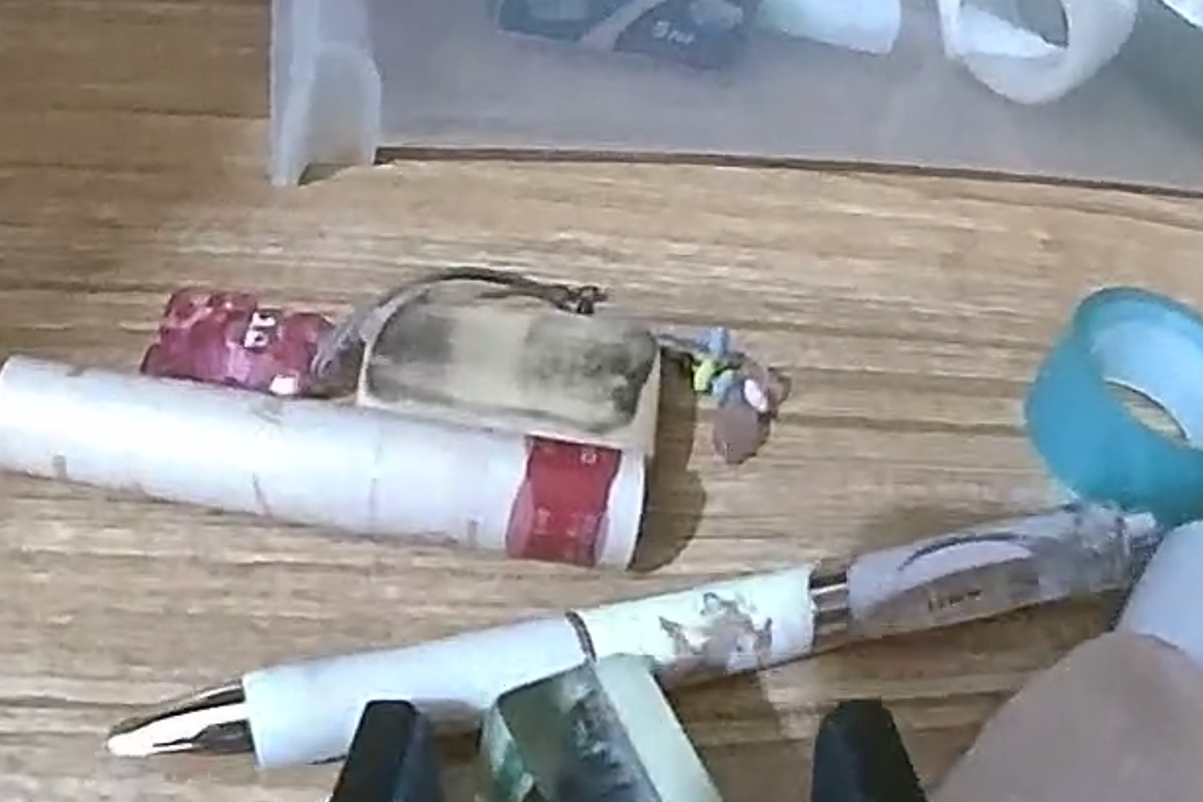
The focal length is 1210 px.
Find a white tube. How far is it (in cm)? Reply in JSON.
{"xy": [136, 434], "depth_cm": 13.9}
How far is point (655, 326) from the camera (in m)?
0.187
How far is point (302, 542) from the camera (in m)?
0.149
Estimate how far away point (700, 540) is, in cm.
16.2
